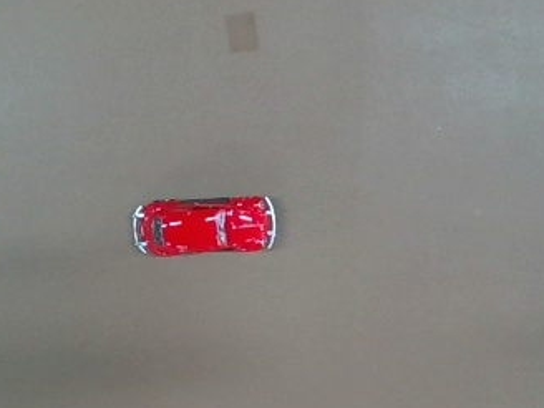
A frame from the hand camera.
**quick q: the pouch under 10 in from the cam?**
not in the image

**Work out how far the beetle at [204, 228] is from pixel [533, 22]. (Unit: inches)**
about 12.0 in

